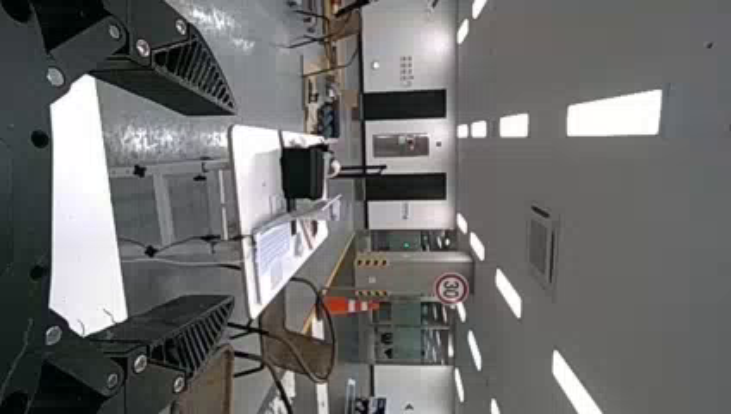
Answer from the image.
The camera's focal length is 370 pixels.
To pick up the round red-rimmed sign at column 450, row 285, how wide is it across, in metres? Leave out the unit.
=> 0.44
